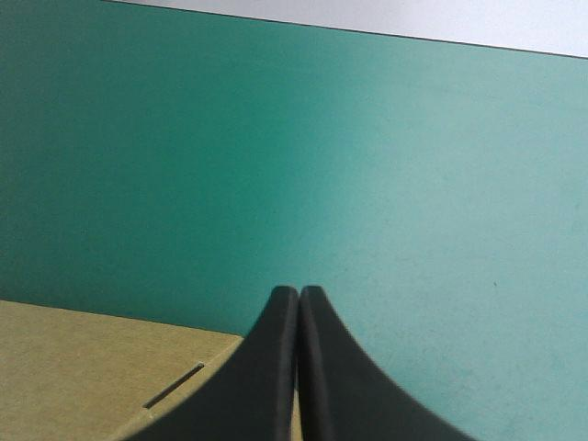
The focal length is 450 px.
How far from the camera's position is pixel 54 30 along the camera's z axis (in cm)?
52.0

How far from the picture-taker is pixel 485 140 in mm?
381

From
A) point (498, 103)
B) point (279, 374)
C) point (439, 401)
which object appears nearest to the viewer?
point (279, 374)

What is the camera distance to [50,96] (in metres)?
0.48

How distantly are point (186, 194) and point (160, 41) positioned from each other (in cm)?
18.7

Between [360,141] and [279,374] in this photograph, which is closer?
[279,374]

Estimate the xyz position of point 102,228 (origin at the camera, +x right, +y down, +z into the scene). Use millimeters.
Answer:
(-170, 26, 408)

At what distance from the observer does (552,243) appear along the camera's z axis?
340mm

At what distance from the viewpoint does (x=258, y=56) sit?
1.497ft

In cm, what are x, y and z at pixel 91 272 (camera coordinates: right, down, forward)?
(-17.3, 6.3, 39.2)

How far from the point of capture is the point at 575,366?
1.007ft

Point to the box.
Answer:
(93,368)

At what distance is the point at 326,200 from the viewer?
15.10 inches

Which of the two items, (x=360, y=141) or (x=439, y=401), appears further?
(x=360, y=141)

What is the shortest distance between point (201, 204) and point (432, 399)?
23.7 cm

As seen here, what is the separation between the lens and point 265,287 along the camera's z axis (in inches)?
14.29

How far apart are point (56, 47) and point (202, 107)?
20.3cm

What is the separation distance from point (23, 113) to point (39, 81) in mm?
41
